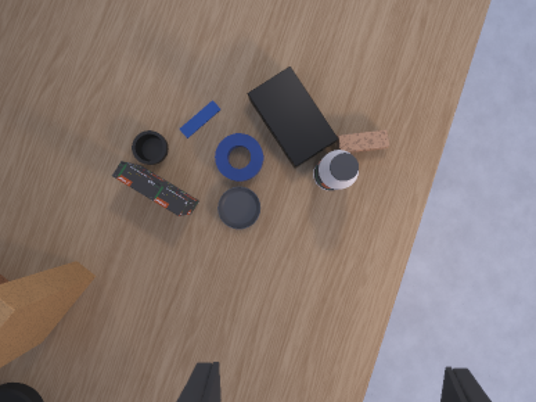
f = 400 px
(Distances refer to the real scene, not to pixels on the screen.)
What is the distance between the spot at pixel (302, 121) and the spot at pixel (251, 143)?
about 7.6 centimeters
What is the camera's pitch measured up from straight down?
about 2 degrees
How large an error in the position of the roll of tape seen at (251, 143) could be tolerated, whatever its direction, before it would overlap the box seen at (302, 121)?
about 2.3 centimeters
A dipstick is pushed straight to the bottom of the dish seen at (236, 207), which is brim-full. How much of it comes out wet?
about 0.8 centimeters
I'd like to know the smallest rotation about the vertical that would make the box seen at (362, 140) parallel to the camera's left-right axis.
about 7 degrees
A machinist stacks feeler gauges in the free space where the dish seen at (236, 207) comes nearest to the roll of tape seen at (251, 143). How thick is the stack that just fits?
about 0.7 centimeters
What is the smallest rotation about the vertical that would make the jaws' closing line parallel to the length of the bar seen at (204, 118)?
about 43 degrees
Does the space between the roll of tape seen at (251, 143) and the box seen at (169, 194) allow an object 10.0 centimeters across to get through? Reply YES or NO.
NO
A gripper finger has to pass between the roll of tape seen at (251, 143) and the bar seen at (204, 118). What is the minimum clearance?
about 3.7 centimeters
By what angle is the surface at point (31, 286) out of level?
about 90 degrees
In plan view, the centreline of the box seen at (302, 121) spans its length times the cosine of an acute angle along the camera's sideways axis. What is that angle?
about 57 degrees
